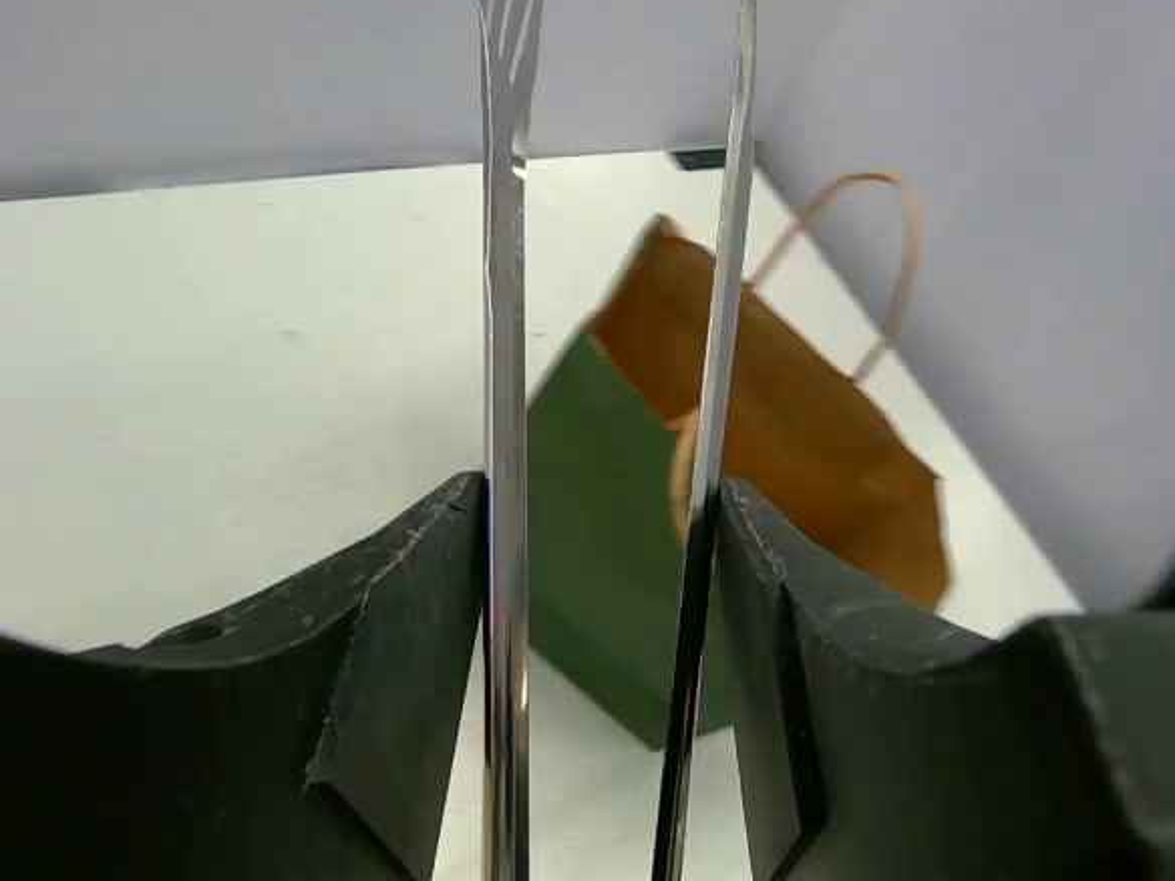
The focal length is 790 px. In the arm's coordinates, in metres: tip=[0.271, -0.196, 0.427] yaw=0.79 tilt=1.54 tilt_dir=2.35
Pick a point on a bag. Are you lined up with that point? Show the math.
Bag: pixel (614, 409)
Spot straight below the gripper: (373, 832)
Gap right in the picture ≈ 0.054 m
Gap up in the picture ≈ 0.143 m
Picture right, in the arm's axes = (cos(yaw), sin(yaw)) = (cos(0.79), sin(0.79)) = (0.704, 0.710)
Picture up, in the arm's axes = (-sin(yaw), cos(yaw)) = (-0.710, 0.704)
Move = gap right × picture right + gap up × picture up = 0.054 × (0.704, 0.710) + 0.143 × (-0.710, 0.704) = (-0.064, 0.139) m
New position = tip + move = (0.271, -0.196) + (-0.064, 0.139) = (0.207, -0.057) m
Distance to move = √((-0.064)² + 0.139²) = 0.153 m
Lined up (within 0.02 m)? 0.153 ≥ 0.02, so no
